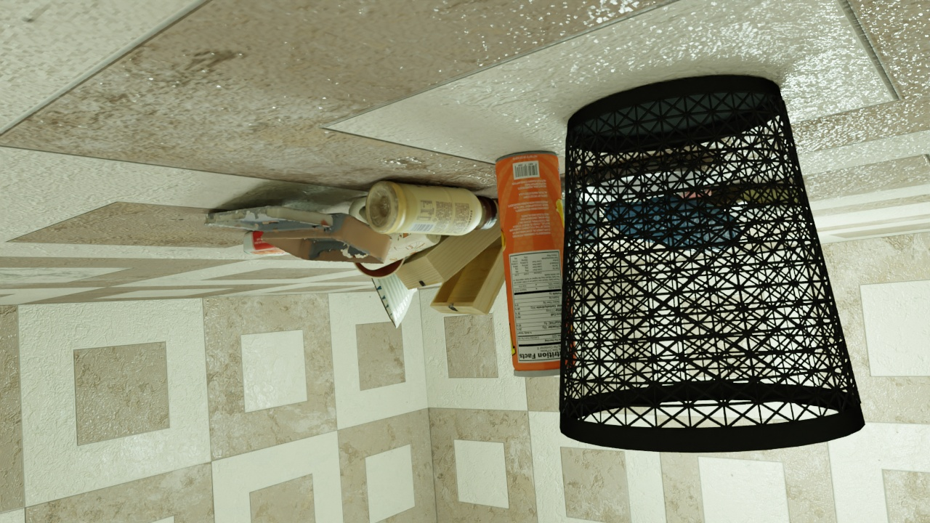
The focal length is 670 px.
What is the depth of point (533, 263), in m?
0.62
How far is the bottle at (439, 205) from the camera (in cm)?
75.5
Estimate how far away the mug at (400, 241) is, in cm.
83.7
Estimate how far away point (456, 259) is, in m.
0.93
